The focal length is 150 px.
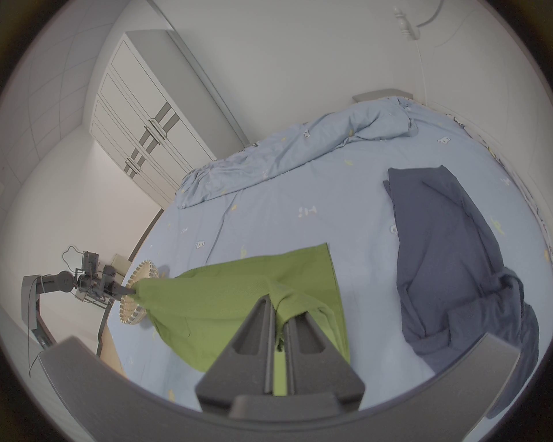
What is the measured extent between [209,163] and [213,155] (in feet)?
0.316

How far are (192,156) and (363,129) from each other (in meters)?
1.368

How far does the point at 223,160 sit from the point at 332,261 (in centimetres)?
110.0

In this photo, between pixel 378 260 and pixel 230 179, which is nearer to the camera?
pixel 378 260

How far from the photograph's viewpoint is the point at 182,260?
50.7cm

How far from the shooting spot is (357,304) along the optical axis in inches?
8.05

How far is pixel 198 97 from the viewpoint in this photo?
1.015m

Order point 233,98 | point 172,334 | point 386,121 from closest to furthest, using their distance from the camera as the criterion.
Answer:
point 172,334, point 386,121, point 233,98

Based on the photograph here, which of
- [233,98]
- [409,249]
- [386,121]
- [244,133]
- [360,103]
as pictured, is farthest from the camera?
[244,133]

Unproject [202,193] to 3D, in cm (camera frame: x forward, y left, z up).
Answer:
(78.1, 41.1, 15.3)

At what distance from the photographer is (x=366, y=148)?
0.444m

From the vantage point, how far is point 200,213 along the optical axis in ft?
2.292

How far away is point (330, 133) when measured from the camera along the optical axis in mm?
507

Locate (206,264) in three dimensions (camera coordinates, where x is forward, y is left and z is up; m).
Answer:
(0.435, 0.220, -0.135)

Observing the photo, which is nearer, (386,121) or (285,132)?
(386,121)

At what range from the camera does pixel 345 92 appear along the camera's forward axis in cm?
96.3

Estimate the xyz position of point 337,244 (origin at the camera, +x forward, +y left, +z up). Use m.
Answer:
(0.288, -0.126, -0.048)

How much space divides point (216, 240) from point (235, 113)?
1445mm

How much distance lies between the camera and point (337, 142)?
50.8 centimetres

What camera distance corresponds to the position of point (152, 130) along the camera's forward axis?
1.003m

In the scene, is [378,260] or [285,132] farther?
[285,132]

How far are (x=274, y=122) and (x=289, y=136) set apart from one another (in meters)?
0.917

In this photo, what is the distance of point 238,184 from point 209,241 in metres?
0.298
